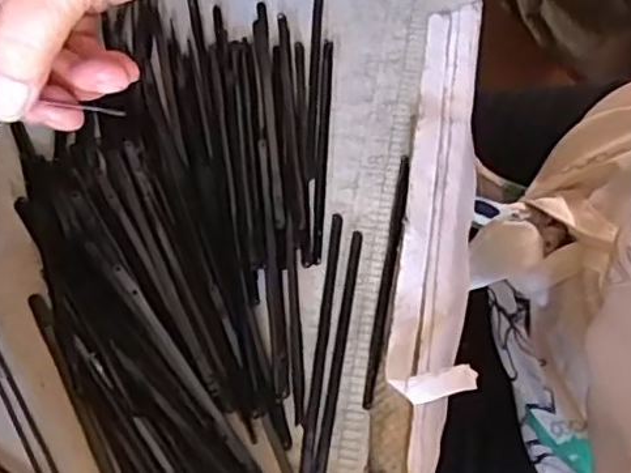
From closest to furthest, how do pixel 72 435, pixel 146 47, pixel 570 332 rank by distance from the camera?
pixel 72 435
pixel 146 47
pixel 570 332

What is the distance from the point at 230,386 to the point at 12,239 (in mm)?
106

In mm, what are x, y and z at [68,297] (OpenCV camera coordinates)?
(-91, 22, 277)

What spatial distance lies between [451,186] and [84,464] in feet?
0.547

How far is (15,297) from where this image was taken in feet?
0.925

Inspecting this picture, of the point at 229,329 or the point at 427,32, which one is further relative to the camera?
the point at 427,32

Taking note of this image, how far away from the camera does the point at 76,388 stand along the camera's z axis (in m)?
0.266

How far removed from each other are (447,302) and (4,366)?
0.163m

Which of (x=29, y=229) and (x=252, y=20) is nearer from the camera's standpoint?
(x=29, y=229)

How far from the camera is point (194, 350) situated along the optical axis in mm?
263

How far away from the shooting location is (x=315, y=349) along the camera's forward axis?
0.889ft

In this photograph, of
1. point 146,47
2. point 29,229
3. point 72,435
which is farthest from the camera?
point 146,47

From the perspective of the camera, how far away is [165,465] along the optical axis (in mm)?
255

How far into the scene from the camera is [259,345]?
26.6 cm

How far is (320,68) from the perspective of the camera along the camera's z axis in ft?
1.025

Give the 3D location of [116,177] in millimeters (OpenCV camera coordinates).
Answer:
(-77, -23, 291)

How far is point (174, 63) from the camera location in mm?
317

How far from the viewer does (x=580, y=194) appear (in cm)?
40.2

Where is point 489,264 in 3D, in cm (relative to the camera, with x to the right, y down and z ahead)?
(8.8, 1.4, 37.7)

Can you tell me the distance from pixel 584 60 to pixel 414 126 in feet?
1.504

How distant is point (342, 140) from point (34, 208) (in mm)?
124

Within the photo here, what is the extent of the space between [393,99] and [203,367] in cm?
13.3

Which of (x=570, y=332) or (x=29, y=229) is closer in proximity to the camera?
(x=29, y=229)
